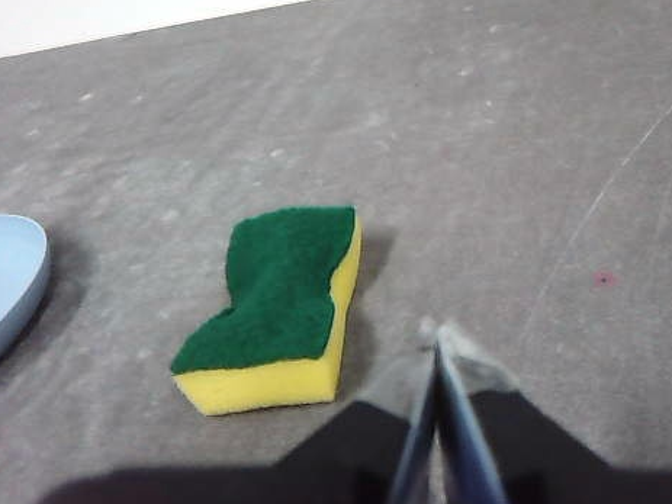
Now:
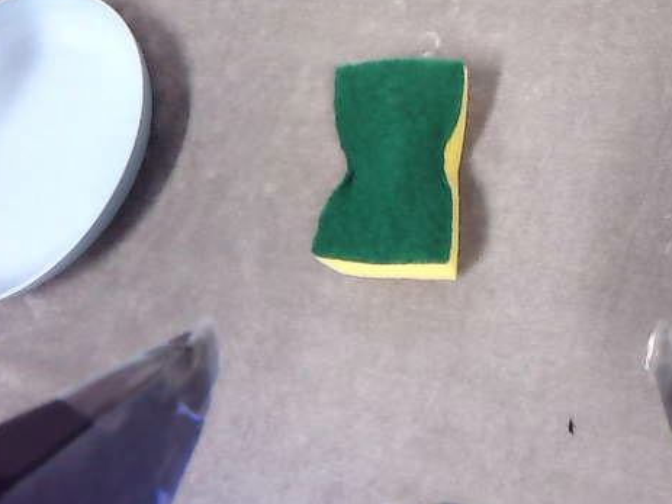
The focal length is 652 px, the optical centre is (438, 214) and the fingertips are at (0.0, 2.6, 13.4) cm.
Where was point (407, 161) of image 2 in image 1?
[290, 277]
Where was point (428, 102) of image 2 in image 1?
[319, 235]
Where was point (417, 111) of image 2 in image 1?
[307, 242]
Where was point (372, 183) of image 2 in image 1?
[252, 300]
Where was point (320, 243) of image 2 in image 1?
[180, 357]
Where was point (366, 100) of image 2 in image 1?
[258, 239]
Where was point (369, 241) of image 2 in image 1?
[237, 345]
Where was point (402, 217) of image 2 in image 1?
[278, 318]
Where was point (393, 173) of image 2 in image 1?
[274, 286]
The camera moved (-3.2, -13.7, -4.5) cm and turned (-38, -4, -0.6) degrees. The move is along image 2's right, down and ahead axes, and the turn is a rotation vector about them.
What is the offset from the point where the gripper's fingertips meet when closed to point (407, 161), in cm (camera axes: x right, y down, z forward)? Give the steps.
Same point in image 1: (290, 277)
Lens distortion: small
Without the rotation = (290, 277) rotated by (38, 4, 0.6) degrees = (319, -200)
Shift in y = -200 − 161 = -361 px
Pixels from centre = -200 − 214 = -414 px
Depth = (focal length × move down − pixels from centre × move ahead) ÷ shift = (652 × (-13.7) − (-414) × (-4.5)) ÷ (-361) = (-8932.4 − 1863) ÷ (-361) = -10795.4 ÷ (-361) = 29.9 cm
Right of the camera = (x − centre x) × depth ÷ focal length = (407 − 438) × 29.9 ÷ 652 = -1.4 cm
Down from the camera = (y − centre y) × depth ÷ focal length = (161 − 214) × 29.9 ÷ 652 = -2.4 cm
Offset = (right, down, depth) − fingertips = (-1.4, -2.4, 29.9) − (0.0, 2.6, 13.4) = (-1.4, -5.0, 16.5) cm
Between the fingers? no
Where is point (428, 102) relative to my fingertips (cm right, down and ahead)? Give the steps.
Same point in image 1: (319, 235)
Lens distortion: small
Without the rotation = (319, 235) rotated by (38, 4, 0.6) degrees = (347, -261)
Shift in y = -261 − 102 = -363 px
Pixels from centre = -261 − 214 = -475 px
Depth = (focal length × move down − pixels from centre × move ahead) ÷ shift = (652 × (-13.7) − (-475) × (-4.5)) ÷ (-363) = (-8932.4 − 2137.5) ÷ (-363) = -11069.9 ÷ (-363) = 30.5 cm
Right of the camera = (x − centre x) × depth ÷ focal length = (428 − 438) × 30.5 ÷ 652 = -0.5 cm
Down from the camera = (y − centre y) × depth ÷ focal length = (102 − 214) × 30.5 ÷ 652 = -5.2 cm
Offset = (right, down, depth) − fingertips = (-0.5, -5.2, 30.5) − (0.0, 2.6, 13.4) = (-0.5, -7.8, 17.1) cm
Between the fingers? no
